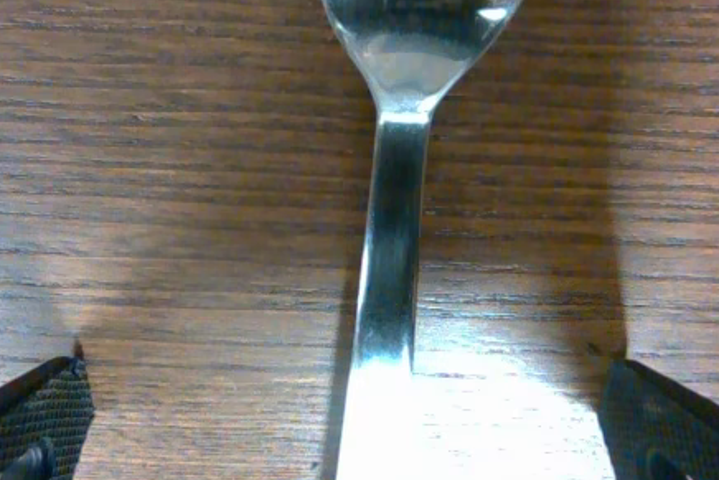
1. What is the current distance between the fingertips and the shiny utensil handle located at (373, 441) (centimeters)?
1.5 cm.
